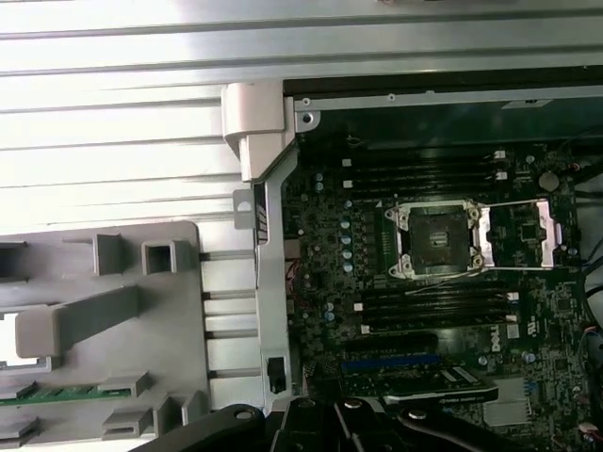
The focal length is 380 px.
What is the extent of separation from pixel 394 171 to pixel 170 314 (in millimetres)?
262

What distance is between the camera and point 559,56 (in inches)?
15.60

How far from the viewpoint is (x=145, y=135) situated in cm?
38.3

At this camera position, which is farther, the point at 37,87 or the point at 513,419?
the point at 37,87

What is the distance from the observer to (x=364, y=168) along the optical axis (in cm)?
36.2

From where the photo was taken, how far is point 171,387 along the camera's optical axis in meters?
0.369

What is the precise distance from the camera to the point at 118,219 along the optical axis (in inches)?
14.96

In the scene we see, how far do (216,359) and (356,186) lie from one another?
222 mm

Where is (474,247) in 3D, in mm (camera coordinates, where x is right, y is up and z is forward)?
(169, -17, 361)

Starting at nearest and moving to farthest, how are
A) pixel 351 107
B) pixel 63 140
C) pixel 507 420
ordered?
pixel 351 107
pixel 507 420
pixel 63 140

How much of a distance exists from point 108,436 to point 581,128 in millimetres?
516

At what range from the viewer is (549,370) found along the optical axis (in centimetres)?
36.4

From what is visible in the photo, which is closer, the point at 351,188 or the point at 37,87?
the point at 351,188

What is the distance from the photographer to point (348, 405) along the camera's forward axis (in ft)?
0.363

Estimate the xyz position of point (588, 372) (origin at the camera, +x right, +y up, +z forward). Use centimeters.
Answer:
(28.4, -14.1, 36.4)

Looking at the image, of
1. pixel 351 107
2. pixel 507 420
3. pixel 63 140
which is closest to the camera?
pixel 351 107

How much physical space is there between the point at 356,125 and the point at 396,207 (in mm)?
122

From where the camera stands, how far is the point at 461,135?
33.6 centimetres

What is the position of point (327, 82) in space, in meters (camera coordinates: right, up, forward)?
(0.016, 0.085, 0.215)

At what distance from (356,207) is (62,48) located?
0.346 metres

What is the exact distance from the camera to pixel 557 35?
397mm

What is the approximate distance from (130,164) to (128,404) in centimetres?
24.1

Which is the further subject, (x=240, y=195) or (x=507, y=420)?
(x=507, y=420)
